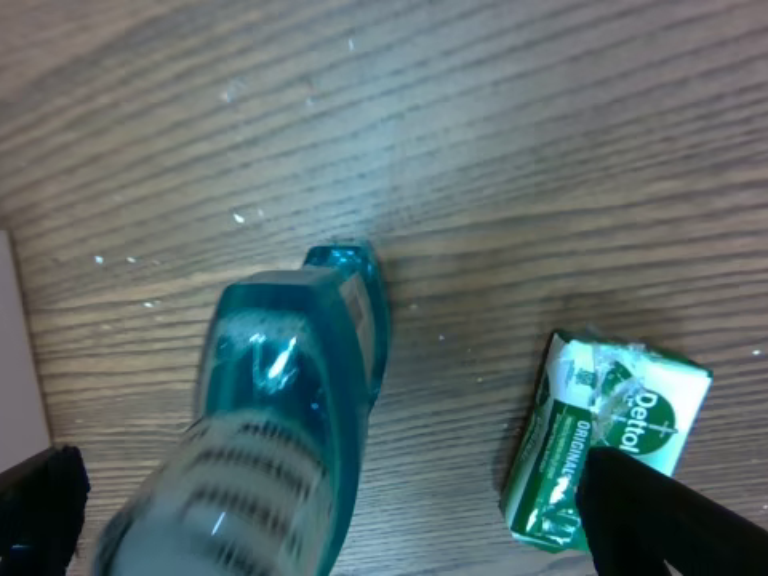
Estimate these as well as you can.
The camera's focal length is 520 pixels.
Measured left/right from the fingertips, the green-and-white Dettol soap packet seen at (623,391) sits 11.4 centimeters right.
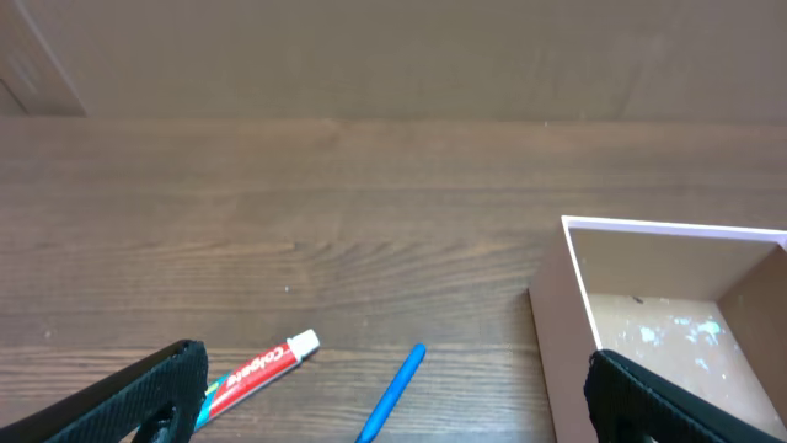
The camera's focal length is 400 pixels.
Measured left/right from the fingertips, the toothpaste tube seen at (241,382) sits 12.0 centimeters left.
